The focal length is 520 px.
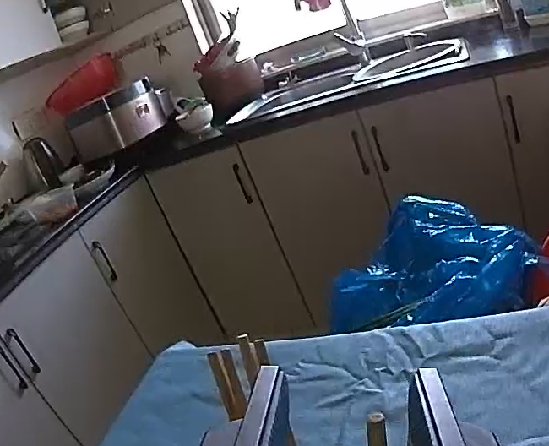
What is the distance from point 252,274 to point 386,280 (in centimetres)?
91.5

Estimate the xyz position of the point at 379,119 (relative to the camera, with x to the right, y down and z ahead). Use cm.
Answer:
(27.4, -27.6, 133.6)

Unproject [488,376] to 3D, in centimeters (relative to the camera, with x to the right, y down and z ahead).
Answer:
(18.9, 13.7, 42.0)

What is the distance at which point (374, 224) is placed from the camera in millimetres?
1484

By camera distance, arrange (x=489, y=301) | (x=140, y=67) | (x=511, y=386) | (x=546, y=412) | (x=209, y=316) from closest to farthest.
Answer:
(x=546, y=412) → (x=511, y=386) → (x=489, y=301) → (x=209, y=316) → (x=140, y=67)

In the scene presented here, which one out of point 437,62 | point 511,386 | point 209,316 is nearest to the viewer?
point 511,386

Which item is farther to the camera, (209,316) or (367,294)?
(209,316)

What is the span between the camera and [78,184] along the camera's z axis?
1515mm

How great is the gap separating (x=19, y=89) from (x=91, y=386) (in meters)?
1.234

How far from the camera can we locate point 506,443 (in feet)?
1.140

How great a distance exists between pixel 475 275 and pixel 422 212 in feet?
0.806

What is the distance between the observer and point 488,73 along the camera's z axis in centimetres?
118.5

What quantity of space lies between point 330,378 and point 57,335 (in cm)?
94.0

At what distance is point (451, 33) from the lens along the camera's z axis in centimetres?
163.0

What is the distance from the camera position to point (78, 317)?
1290mm

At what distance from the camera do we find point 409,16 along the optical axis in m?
1.731

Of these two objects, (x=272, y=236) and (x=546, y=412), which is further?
(x=272, y=236)

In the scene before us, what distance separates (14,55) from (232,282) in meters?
1.078

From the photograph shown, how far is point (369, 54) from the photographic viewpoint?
171.0 centimetres

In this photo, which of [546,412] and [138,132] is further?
[138,132]

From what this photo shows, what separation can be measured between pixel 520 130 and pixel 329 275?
73.4cm

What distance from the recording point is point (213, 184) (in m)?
1.591

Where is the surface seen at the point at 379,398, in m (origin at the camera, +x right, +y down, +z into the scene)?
(0.094, 0.160, 0.449)
